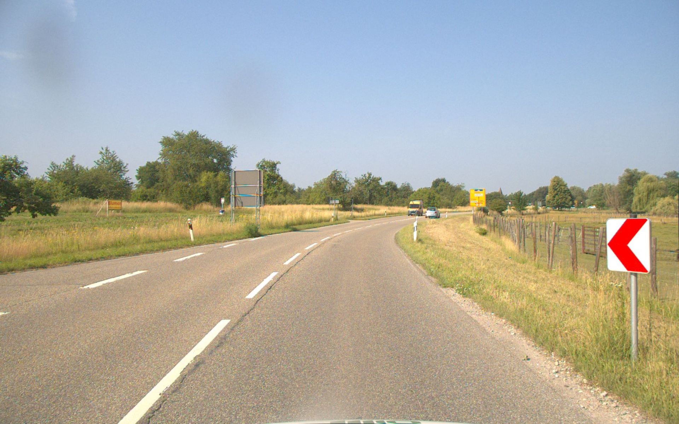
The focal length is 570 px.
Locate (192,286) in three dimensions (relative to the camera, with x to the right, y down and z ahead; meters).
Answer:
(-2.97, 1.44, 11.09)

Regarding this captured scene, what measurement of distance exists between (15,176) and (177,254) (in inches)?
553

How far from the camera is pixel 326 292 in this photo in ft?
34.4

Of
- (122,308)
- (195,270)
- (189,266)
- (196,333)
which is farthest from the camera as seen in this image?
(189,266)

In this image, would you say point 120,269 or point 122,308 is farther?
point 120,269

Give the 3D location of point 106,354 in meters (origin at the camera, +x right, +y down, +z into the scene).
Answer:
(-2.50, 1.46, 6.00)

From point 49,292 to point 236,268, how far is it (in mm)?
5075

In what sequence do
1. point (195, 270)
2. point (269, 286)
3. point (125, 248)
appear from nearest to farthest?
point (269, 286) < point (195, 270) < point (125, 248)

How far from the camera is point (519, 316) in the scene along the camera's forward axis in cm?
765

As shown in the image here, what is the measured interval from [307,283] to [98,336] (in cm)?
545

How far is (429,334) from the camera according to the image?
7.08 m

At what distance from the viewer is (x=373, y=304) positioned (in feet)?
30.4

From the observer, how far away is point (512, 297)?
9.20m

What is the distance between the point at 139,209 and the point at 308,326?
67.8 meters

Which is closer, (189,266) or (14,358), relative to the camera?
(14,358)

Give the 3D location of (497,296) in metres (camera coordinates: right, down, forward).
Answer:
(2.49, 1.37, 9.33)

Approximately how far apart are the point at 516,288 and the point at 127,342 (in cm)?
741

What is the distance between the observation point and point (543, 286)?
13.1 metres

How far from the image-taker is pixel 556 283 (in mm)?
14384

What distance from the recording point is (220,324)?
7483 millimetres

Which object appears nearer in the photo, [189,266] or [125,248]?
[189,266]

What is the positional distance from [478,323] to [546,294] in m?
3.84

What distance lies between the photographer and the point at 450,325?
302 inches
